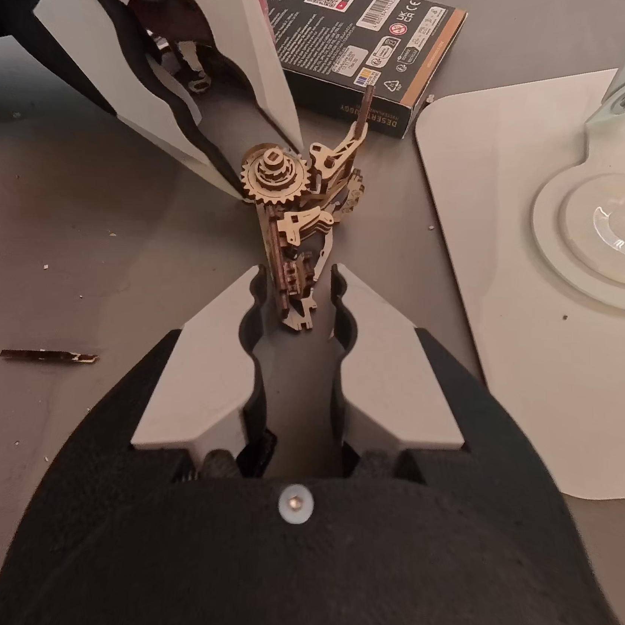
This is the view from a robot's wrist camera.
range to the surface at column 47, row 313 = 17.3 centimetres
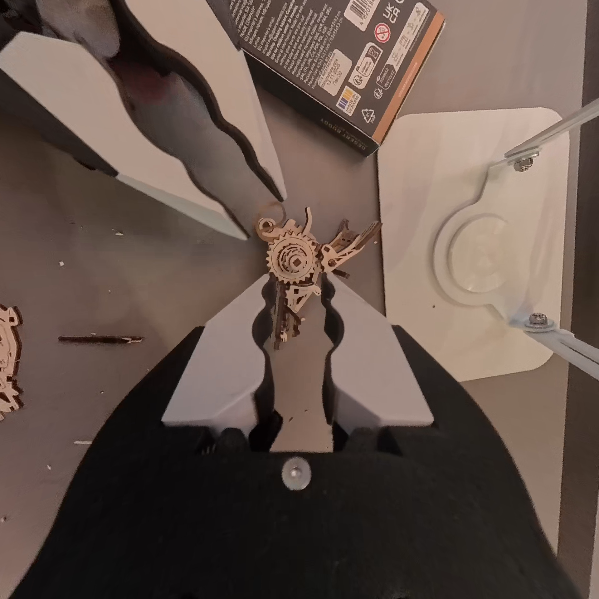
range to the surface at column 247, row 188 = 19.1 centimetres
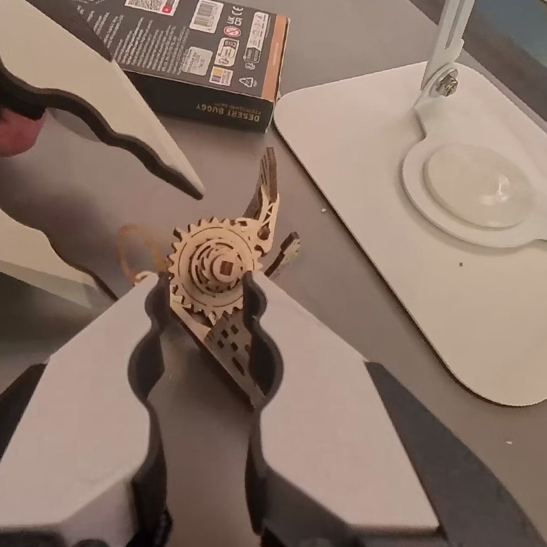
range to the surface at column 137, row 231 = 22.3 centimetres
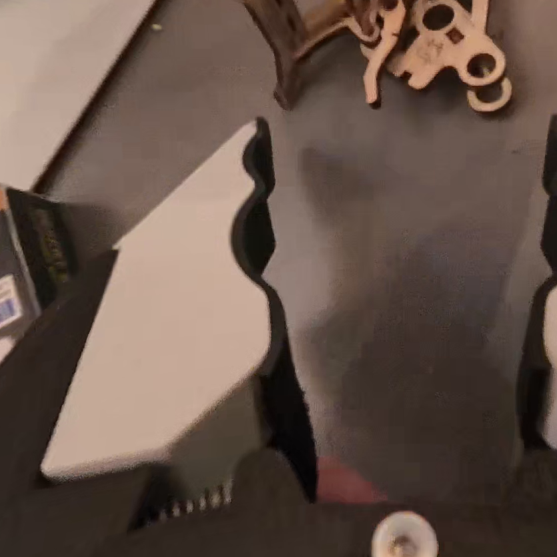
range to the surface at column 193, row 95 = 17.9 centimetres
